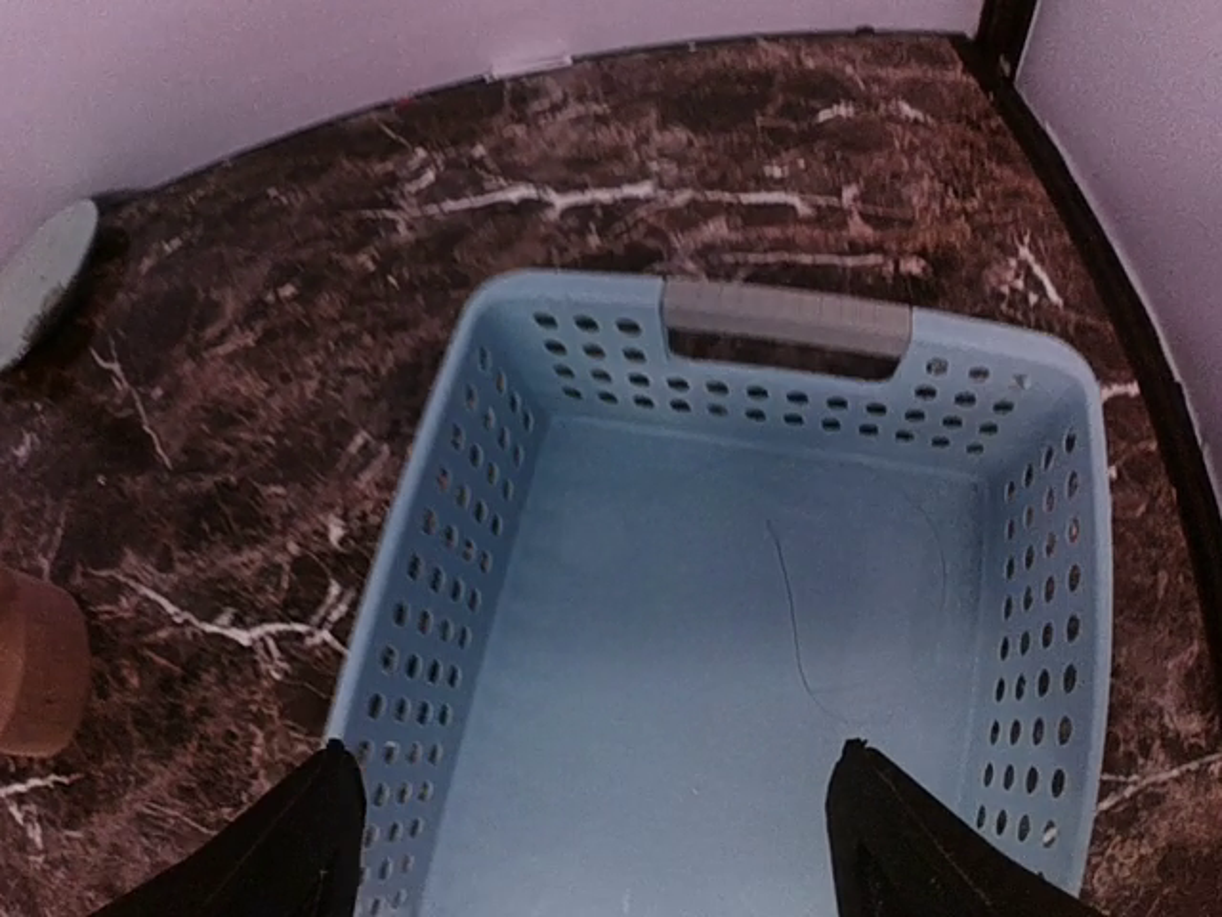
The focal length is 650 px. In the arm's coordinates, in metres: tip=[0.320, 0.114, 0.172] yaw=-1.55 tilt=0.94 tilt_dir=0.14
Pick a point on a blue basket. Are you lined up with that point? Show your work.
Blue basket: at (669, 574)
Spot straight below the gripper: (661, 783)
Error right in the picture ≈ 0.007 m
Error up in the picture ≈ 0.080 m
Picture right, in the arm's axes = (cos(yaw), sin(yaw)) = (cos(-1.55), sin(-1.55)) = (0.021, -1.000)
Picture up, in the arm's axes = (-sin(yaw), cos(yaw)) = (1.000, 0.021)
Move = error right × picture right + error up × picture up = 0.007 × (0.021, -1.000) + 0.080 × (1.000, 0.021) = (0.080, -0.005) m
Goal = tip + move = (0.320, 0.114) + (0.080, -0.005) = (0.400, 0.109) m
Distance to move = √(0.080² + (-0.005)²) = 0.080 m
Lined up (within 0.02 m)? 0.080 ≥ 0.02, so no
